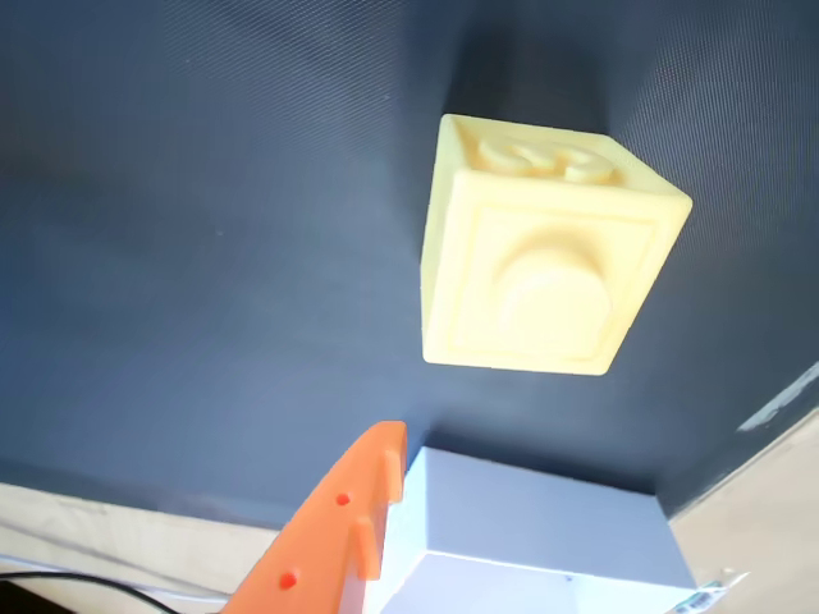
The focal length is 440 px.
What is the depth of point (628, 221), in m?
0.098
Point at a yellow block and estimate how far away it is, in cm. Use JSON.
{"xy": [553, 229], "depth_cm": 9.9}
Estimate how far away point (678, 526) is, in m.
0.267
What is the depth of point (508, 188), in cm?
9.4
